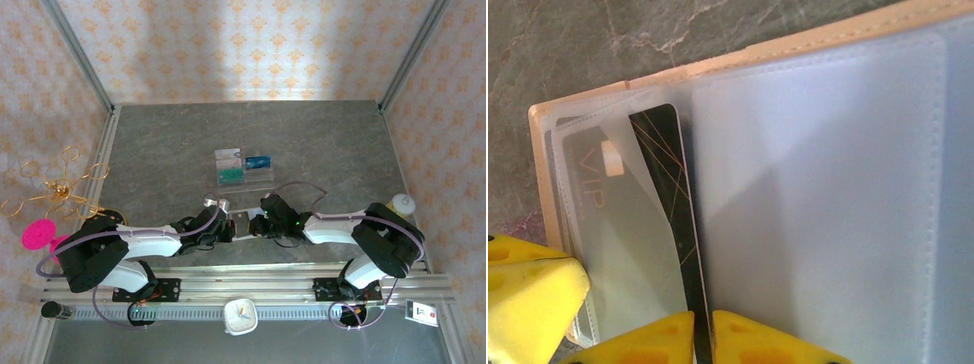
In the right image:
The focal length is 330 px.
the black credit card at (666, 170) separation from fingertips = 0.05 m
